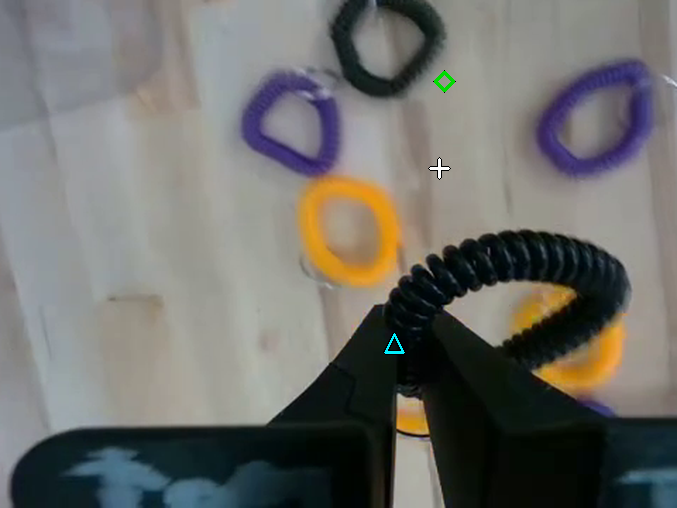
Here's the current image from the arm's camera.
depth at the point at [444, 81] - 21 cm
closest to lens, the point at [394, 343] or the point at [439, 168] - the point at [394, 343]
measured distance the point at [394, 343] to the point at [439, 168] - 15 cm
